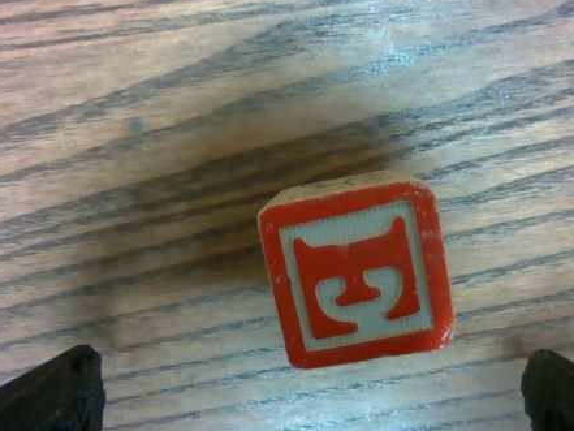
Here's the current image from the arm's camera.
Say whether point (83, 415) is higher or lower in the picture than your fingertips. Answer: lower
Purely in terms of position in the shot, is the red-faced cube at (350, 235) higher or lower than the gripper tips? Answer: higher
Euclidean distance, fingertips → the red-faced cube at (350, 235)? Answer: 40 mm
